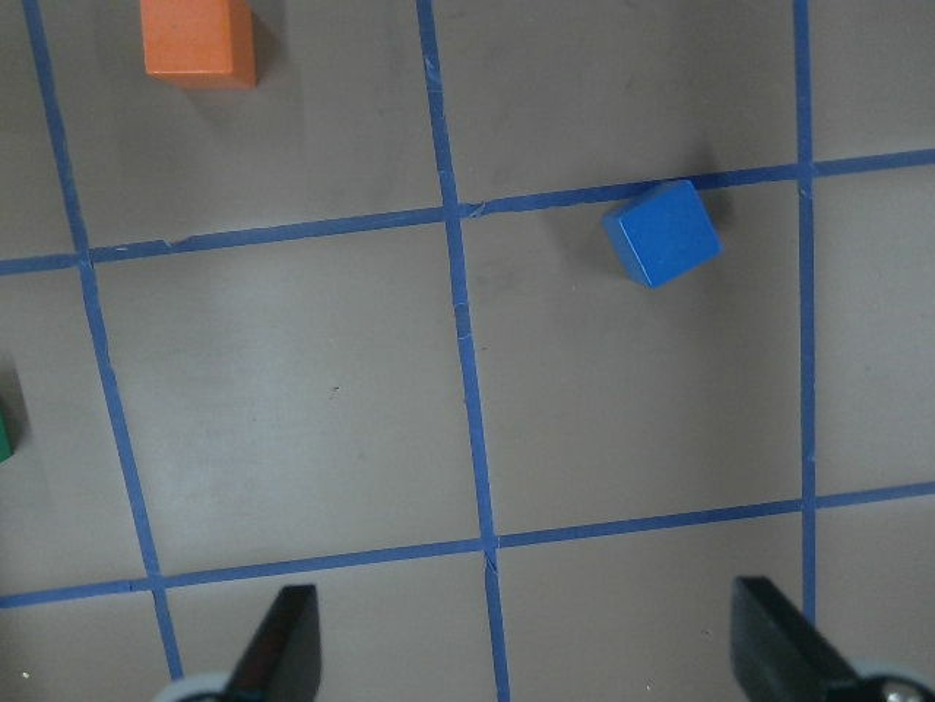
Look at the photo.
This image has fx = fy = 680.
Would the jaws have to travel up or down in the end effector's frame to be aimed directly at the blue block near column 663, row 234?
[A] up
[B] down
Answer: A
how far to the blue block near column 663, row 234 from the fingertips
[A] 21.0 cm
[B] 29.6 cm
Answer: B
